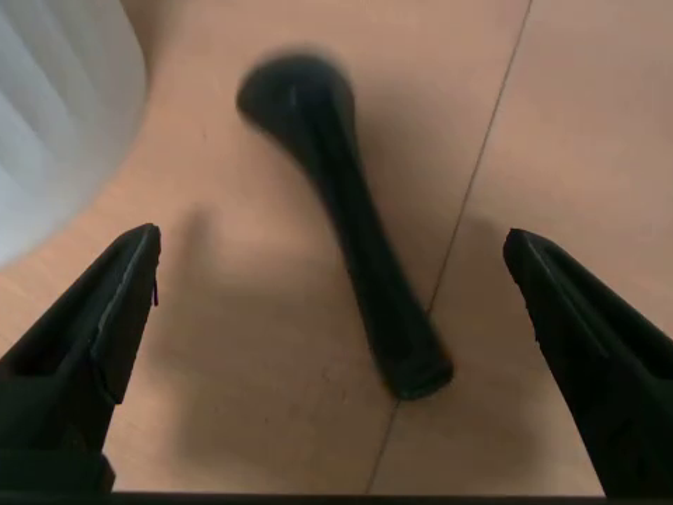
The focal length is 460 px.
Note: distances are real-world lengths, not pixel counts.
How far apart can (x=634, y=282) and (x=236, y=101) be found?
16.0 cm

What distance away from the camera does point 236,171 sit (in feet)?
0.558

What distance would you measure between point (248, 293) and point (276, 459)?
5.1 centimetres

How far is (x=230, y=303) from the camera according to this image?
5.83 inches

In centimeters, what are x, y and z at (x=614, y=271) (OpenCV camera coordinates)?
(9.5, 0.6, 16.5)

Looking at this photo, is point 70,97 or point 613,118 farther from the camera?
point 613,118

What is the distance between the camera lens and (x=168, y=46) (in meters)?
0.195

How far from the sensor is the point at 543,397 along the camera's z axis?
0.145 meters

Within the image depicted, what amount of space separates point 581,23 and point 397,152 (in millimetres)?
121

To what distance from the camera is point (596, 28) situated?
0.730 feet

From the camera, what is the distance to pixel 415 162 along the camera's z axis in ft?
0.596

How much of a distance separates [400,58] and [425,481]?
16.8 centimetres

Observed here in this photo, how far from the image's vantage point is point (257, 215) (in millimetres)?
163

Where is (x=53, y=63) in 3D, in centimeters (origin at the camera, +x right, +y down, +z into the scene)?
(-8.3, -5.6, 12.8)

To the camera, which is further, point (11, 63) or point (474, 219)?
point (474, 219)

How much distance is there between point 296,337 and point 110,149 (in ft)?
0.313

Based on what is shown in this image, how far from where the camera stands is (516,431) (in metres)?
0.140

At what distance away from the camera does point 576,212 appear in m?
0.175

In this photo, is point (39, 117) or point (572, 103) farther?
point (572, 103)

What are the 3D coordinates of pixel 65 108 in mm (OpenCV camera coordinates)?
(-85, -45, 137)

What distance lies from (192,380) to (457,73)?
0.167 m
